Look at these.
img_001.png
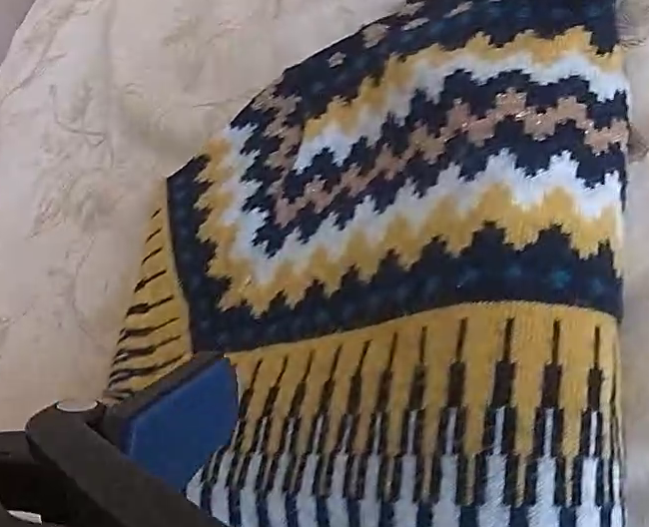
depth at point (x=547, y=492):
18.1cm
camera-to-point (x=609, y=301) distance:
19.7cm
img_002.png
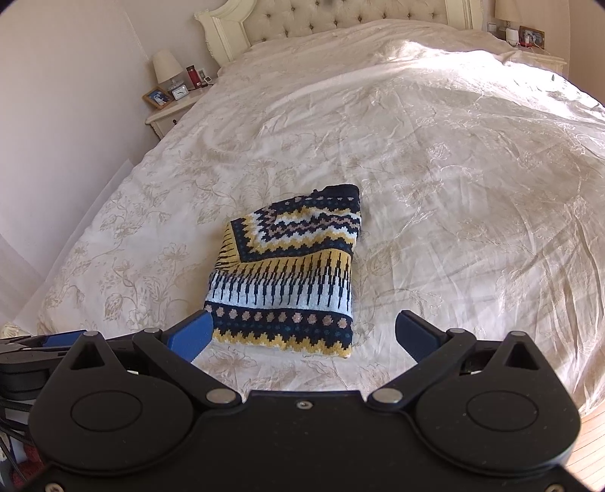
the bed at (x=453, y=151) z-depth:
45.4cm
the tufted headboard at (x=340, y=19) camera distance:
115.7cm
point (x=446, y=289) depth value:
30.7cm
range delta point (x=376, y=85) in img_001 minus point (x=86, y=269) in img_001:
-16.2cm
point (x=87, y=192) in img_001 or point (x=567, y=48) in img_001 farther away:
point (x=87, y=192) in img_001
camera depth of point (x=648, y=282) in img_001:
20.8cm
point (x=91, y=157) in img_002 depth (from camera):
115.8cm
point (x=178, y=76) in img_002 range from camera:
144.7cm
